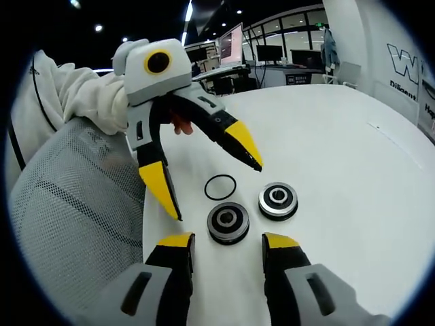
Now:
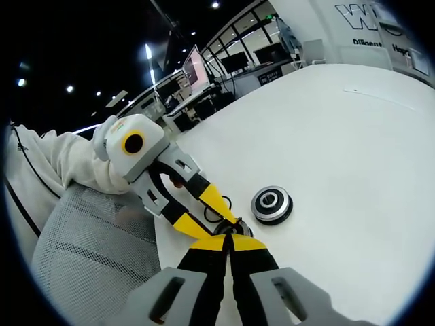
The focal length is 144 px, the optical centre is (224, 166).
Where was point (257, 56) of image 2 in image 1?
[293, 56]
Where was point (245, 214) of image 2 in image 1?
[247, 200]
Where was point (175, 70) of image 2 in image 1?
[207, 40]
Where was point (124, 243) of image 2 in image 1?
[109, 194]
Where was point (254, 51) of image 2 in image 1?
[291, 50]
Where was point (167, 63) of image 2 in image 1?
[206, 30]
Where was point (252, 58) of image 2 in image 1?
[287, 56]
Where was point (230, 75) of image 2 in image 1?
[260, 63]
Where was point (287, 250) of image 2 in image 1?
hidden
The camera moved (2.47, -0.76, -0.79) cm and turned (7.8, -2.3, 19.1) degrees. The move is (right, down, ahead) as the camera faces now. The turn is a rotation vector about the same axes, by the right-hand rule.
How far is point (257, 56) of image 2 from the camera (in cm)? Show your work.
Same point in image 1: (293, 56)
Lens distortion: too large to triangulate
Depth by eye ≈ 262.8 cm
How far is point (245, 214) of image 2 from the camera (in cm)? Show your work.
Same point in image 1: (247, 200)
Lens distortion: small
With the camera's turn undone = (247, 200) rotated by (-7.8, 2.3, -19.1) degrees = (268, 211)
Disparity in x = 268 - 245 = 23 px
Pixels from centre = 268 - 224 = 44 px
Depth = (focal length × move right - pixels from centre × move ahead) / disparity = (144 × 2.47 - 44 × (-0.79)) / 23 = (355.68 - (-34.76)) / 23 = 390.44 / 23 = 17.0 cm
